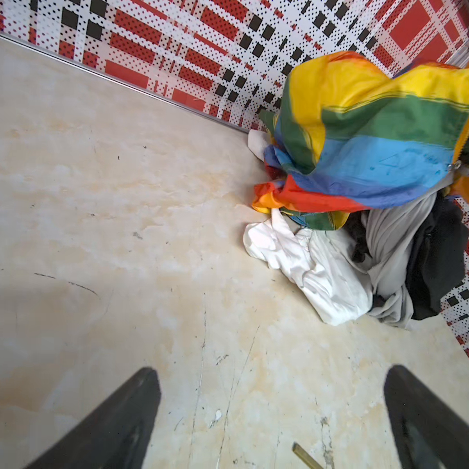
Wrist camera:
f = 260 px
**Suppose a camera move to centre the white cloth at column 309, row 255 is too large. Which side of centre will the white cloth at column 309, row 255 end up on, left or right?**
left

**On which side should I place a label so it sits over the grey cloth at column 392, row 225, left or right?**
right

